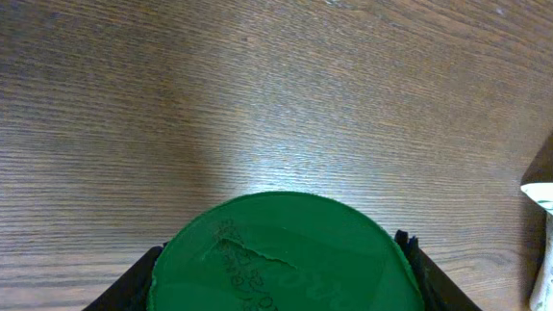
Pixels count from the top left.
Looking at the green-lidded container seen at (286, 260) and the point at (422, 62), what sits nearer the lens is the green-lidded container seen at (286, 260).
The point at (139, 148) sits 13.7 cm from the camera.
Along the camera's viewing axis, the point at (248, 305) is 6.7 cm out.
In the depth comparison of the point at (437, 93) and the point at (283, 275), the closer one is the point at (283, 275).
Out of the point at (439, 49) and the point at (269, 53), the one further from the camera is the point at (439, 49).
